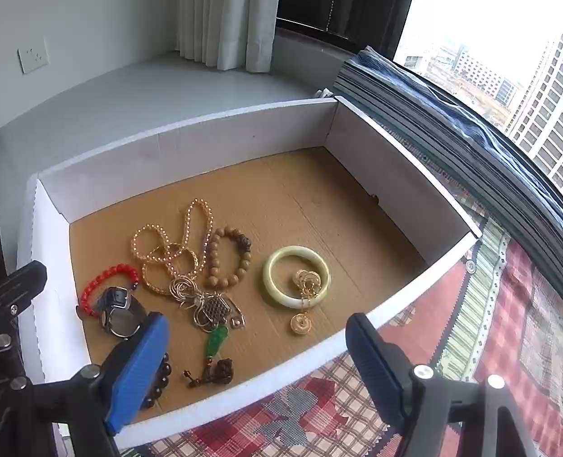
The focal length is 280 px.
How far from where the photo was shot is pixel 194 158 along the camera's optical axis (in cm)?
37.3

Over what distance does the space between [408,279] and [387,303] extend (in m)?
0.16

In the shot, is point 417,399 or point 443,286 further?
point 443,286

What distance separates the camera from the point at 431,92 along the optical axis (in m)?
0.51

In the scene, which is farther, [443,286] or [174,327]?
[443,286]

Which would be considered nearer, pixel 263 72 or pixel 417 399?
pixel 417 399

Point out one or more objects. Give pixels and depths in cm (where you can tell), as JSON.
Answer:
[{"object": "patterned cloth", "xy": [486, 332], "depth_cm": 32.0}, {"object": "green pendant", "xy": [217, 341], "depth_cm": 26.0}, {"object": "bangle", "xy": [296, 276]}]

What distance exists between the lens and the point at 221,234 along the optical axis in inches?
13.36

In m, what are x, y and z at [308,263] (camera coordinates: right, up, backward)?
(0.033, -0.043, -0.339)

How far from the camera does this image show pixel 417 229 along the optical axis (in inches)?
14.79

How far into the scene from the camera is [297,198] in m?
0.41

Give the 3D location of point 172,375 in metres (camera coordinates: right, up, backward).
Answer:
(-0.107, -0.147, -0.234)

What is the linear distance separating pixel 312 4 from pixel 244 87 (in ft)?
1.28

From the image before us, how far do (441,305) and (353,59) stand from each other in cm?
57.7

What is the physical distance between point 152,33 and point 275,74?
1.495ft

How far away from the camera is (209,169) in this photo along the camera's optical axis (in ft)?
1.34

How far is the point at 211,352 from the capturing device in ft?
0.83

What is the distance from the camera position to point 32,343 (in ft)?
0.44
